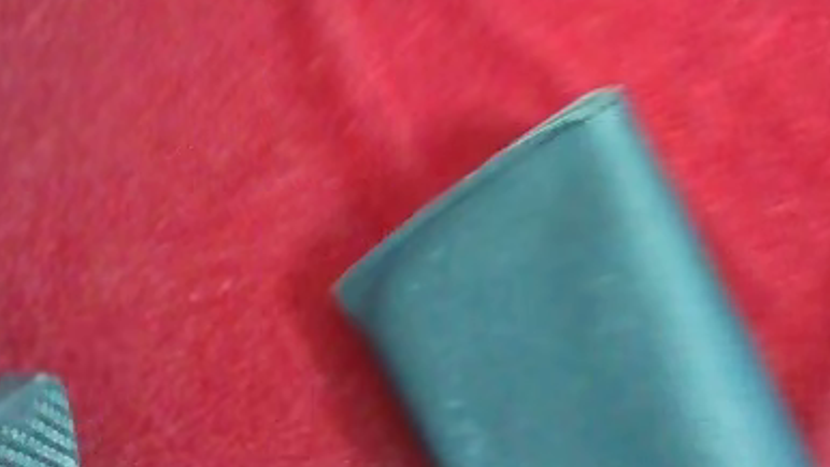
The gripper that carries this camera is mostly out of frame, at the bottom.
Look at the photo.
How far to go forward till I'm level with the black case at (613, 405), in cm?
~10.6 cm
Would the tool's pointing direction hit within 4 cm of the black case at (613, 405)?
nope
